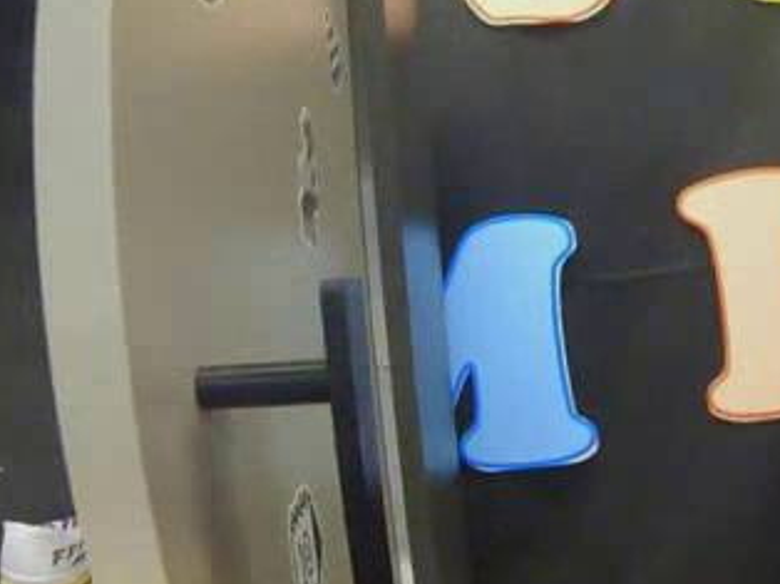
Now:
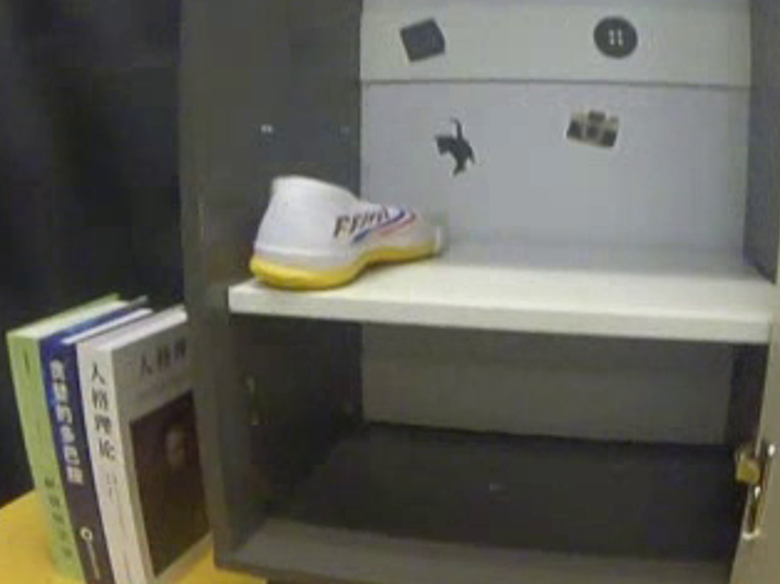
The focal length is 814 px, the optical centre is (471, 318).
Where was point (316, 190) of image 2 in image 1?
[32, 531]
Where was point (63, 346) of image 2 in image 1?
out of view
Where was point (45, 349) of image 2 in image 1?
out of view
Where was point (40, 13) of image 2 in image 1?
out of view
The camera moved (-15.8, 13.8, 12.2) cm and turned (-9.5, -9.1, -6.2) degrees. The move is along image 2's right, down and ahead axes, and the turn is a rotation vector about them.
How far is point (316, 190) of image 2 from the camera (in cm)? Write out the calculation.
In image 1: (32, 531)
Lens distortion: too large to triangulate
Estimated depth ≈ 45.9 cm
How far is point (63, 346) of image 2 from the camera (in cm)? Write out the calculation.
In image 1: out of view, so can't triangulate
Estimated depth ≈ 56.1 cm
